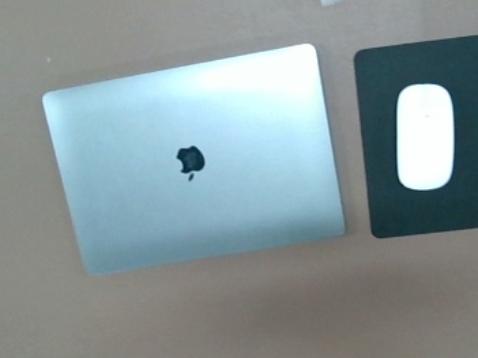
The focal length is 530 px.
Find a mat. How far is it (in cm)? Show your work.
Position in the image: (473, 80)
Opposite edges: (430, 41), (449, 230)
Size in the image = sqrt((449 - 430)^2 + (230 - 41)^2) = 190 px
Physical size: about 20.6 cm
Distance from the camera = focal length * physical size / size in the image = 530 * 20.6 / 190 = 57.5 cm
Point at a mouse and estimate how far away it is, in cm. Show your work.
Position in the image: (426, 138)
Opposite edges: (425, 83), (425, 189)
Size in the image = 189 - 83 = 106 px
Physical size: about 11.4 cm
Distance from the camera = focal length * physical size / size in the image = 530 * 11.4 / 106 = 57.0 cm
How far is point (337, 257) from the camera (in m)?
0.598
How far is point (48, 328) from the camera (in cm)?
62.9
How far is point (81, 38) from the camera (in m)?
0.568
